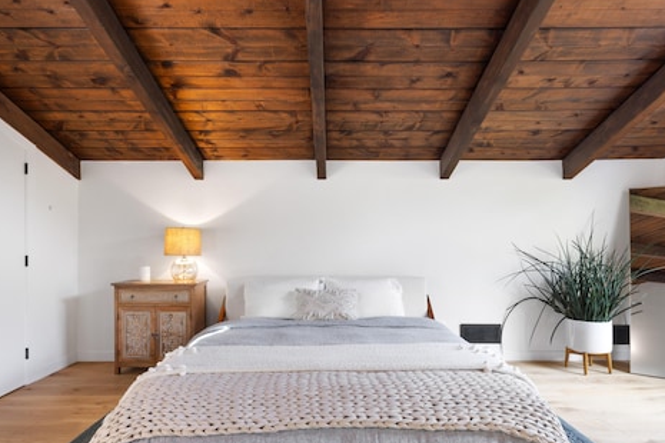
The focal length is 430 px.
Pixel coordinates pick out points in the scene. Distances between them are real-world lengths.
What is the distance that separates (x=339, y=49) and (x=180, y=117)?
147 cm

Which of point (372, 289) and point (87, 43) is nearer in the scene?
point (87, 43)

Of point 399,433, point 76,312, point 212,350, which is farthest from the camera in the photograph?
point 76,312

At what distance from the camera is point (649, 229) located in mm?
3928

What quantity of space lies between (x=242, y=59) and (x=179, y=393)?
2.13m

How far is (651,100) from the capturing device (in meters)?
3.03

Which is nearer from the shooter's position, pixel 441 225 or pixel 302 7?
pixel 302 7

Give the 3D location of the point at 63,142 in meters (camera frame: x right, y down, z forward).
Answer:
(-2.36, -0.69, 3.86)

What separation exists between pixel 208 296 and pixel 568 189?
11.7 ft

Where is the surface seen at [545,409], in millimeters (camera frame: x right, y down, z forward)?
(868, 768, 1728)

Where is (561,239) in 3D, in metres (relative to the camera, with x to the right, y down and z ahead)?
(2.16, 0.18, 4.10)

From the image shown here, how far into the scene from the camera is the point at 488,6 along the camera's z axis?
256 cm

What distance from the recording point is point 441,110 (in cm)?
343

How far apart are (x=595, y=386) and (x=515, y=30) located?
2655 millimetres

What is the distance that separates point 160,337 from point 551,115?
11.9 feet

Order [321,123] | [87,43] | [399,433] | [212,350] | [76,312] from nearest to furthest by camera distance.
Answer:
[399,433] → [212,350] → [87,43] → [321,123] → [76,312]

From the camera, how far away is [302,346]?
239 cm

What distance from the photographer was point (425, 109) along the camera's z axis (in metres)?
3.40

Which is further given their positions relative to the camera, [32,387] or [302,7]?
[32,387]

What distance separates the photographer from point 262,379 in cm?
188

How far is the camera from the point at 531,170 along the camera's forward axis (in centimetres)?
414

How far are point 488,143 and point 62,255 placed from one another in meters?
3.93

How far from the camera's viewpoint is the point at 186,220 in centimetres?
413
